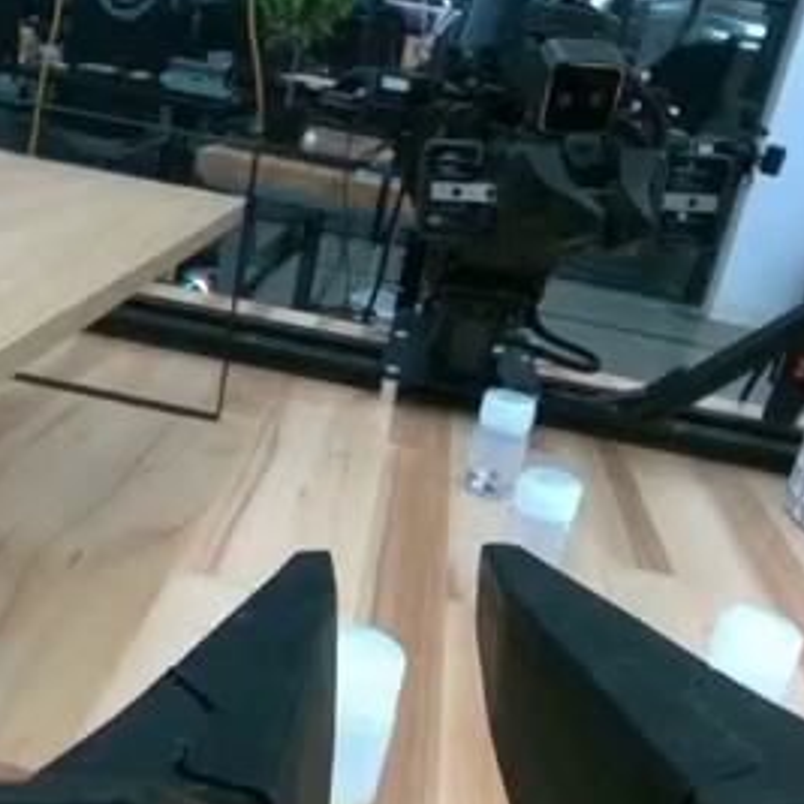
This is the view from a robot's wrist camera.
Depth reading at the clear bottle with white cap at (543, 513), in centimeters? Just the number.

48.7

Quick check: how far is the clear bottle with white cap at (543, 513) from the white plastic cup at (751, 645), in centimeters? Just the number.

12.8

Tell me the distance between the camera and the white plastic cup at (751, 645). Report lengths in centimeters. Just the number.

37.9

